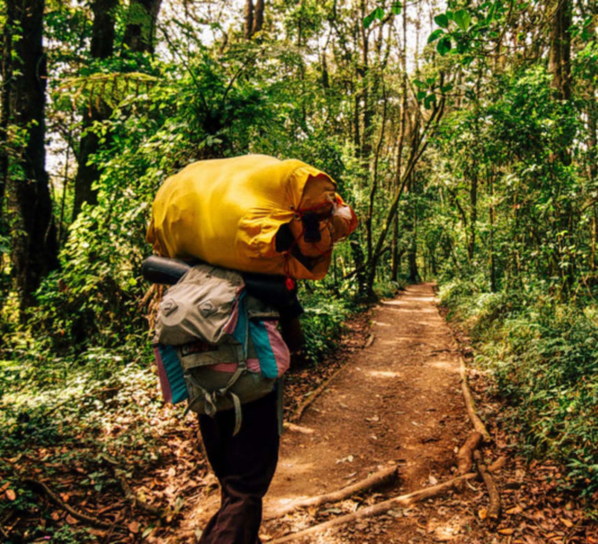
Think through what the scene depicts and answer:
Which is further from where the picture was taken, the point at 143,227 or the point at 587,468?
the point at 143,227

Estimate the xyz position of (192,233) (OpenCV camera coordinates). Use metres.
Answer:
(-0.58, -0.21, 2.19)

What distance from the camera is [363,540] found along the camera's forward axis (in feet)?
10.2

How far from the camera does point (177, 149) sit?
17.7 ft

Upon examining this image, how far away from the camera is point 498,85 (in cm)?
1002

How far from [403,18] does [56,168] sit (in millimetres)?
18005

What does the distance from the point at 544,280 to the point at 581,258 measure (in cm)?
80

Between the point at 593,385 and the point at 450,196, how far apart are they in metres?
12.7

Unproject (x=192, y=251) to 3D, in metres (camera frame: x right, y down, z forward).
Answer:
(-0.60, -0.11, 2.24)

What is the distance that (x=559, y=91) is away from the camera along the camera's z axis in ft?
27.7

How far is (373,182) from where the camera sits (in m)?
16.0

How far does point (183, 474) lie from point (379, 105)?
18735 mm

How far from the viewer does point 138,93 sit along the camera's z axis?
221 inches

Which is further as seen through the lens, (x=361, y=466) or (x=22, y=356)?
(x=22, y=356)

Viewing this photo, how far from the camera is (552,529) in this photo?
10.4 ft

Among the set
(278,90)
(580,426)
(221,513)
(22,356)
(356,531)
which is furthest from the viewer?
(22,356)

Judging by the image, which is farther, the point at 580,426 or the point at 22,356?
the point at 22,356

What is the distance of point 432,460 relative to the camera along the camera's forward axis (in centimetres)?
433

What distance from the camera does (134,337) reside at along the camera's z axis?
6.24 metres

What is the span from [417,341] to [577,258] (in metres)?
3.94

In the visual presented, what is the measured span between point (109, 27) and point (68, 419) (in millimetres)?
8402

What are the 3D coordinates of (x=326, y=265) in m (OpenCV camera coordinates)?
(0.16, -0.04, 2.31)

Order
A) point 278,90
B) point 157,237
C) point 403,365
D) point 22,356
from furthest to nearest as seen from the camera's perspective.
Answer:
point 403,365, point 22,356, point 278,90, point 157,237
